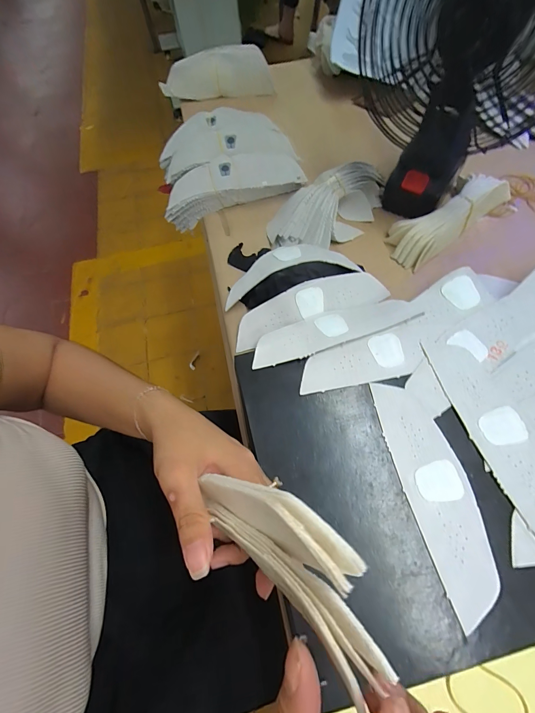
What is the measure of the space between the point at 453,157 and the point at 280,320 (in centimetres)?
29.6

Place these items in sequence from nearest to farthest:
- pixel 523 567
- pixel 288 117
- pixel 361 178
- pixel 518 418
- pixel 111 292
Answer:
1. pixel 523 567
2. pixel 518 418
3. pixel 361 178
4. pixel 288 117
5. pixel 111 292

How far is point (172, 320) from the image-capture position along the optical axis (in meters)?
1.304

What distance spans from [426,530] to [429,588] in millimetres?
42

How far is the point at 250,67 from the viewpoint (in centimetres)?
56.7

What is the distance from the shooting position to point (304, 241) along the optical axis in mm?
431

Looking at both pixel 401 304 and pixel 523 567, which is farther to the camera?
pixel 401 304

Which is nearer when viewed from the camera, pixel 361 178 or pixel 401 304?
pixel 401 304

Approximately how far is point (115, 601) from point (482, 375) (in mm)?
437

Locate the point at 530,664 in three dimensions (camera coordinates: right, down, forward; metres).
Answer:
(0.204, 0.239, 0.248)

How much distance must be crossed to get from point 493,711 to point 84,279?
172.9cm

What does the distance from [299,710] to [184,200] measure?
1.704 ft

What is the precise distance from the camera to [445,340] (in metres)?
0.345

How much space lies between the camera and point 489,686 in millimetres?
245

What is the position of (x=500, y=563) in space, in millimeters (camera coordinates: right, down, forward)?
(189, 168, 260)

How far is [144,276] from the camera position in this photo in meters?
1.424

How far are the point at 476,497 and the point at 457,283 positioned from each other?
0.747ft

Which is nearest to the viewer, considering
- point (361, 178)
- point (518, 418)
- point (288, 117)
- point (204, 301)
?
point (518, 418)

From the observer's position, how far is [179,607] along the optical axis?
34.8 cm

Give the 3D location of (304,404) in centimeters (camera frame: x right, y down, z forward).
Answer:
(3.9, 4.9, 33.1)

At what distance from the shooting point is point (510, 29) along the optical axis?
318 mm

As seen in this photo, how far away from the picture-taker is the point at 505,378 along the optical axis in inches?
12.66

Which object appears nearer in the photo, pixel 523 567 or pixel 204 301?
pixel 523 567
